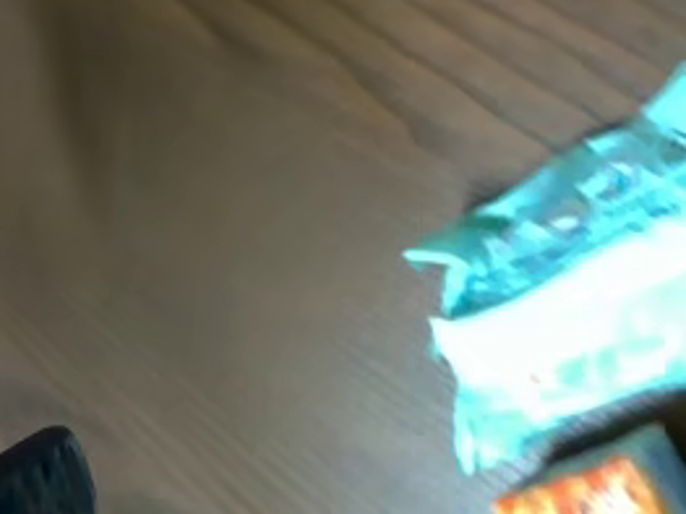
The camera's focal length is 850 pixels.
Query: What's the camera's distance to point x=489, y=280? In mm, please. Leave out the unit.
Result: 218
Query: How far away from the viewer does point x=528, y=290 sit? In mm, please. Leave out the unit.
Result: 207
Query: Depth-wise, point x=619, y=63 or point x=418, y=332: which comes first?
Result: point x=619, y=63
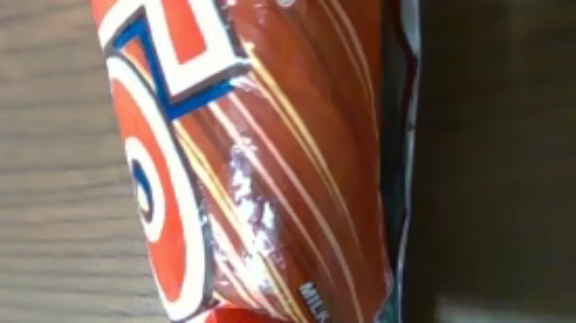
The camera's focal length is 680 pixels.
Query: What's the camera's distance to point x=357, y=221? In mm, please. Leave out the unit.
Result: 79
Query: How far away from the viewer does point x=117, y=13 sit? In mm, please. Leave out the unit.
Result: 81
